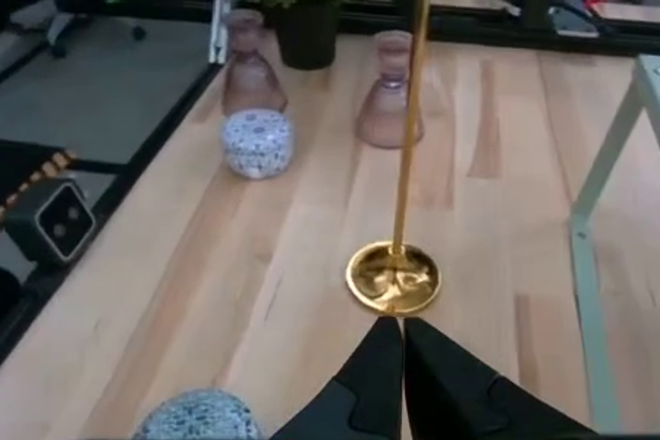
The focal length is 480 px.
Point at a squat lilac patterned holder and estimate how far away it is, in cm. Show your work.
Position in the image: (257, 134)
Edges: (223, 143), (292, 143)
Apparent size = 292 - 223 = 69 px
Actual size ~ 5.7 cm
Distance = focal length * actual size / apparent size = 480 * 5.7 / 69 = 39.7 cm
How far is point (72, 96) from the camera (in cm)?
213.0
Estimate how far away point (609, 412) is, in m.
0.28
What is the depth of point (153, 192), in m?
0.41
